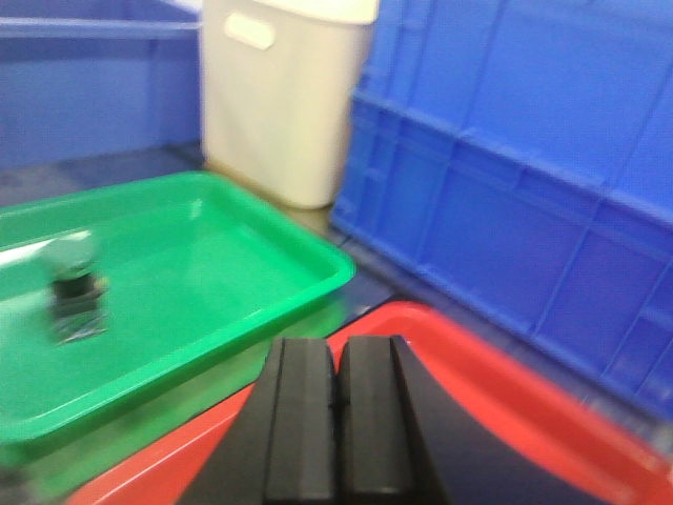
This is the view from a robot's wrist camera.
Is the surface at (164,137) less than 120 centimetres from the camera? -> yes
How much distance separates the camera from the surface at (224,421)? Report lengths in centimetres. Roughly is fine. -> about 32 centimetres
60 centimetres: is the surface at (579,262) farther than that from the camera? -> no
Between the surface at (202,219) and the surface at (420,337), what's closest to the camera? -> the surface at (420,337)
how far between the surface at (579,262) and the surface at (27,297)
Report lengths in centimetres. Roughly is fine. -> about 47 centimetres
What is the distance between the surface at (224,421) and the surface at (549,430), measured point to point? Report lengths in centimetres. Roughly is fine. -> about 24 centimetres
Distance from camera to the surface at (27,297): does it exceed 70 centimetres? -> no
